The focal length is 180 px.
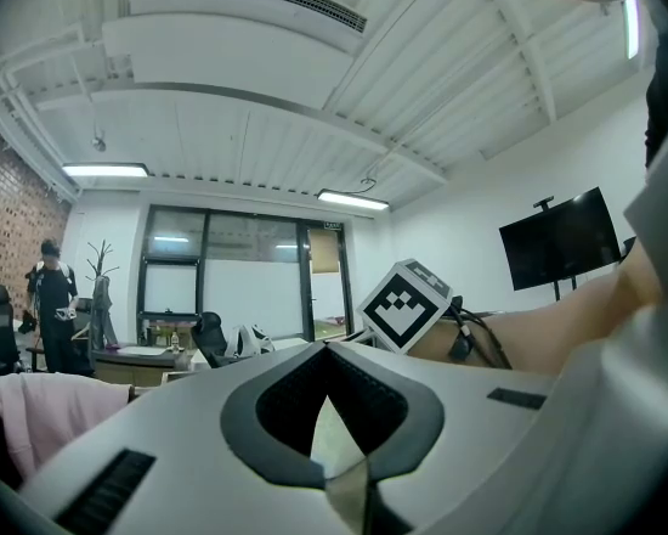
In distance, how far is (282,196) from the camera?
114.38 inches

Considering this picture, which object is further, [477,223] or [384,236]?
[384,236]

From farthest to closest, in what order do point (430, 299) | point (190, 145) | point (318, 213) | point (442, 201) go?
1. point (318, 213)
2. point (442, 201)
3. point (190, 145)
4. point (430, 299)

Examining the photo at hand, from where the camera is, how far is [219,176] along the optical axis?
7.529 feet

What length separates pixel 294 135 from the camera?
1801 millimetres

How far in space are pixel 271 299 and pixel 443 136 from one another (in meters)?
3.529

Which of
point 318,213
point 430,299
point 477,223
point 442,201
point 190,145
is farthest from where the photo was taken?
point 318,213

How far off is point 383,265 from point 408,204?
133.9cm

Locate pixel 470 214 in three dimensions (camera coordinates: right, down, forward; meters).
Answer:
(2.106, -0.779, 2.373)

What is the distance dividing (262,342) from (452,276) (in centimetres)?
283.5

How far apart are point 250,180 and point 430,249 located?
127.14 inches

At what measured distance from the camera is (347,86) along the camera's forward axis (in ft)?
4.233

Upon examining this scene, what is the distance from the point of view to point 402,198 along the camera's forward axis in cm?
348.5

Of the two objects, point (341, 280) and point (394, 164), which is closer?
point (394, 164)

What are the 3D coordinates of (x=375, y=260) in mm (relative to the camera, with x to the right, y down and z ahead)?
(869, -133, 3745)

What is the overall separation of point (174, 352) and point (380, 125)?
3217mm

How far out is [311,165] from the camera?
2.388m

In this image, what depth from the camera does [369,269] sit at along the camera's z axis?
364.0 cm

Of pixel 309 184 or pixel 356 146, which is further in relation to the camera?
pixel 309 184

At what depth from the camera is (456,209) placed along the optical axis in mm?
2567

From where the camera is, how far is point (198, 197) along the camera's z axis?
7.702ft

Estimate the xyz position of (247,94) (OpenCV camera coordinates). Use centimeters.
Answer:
(-73.0, -144.0, 106.5)

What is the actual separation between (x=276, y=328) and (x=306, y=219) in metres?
2.084
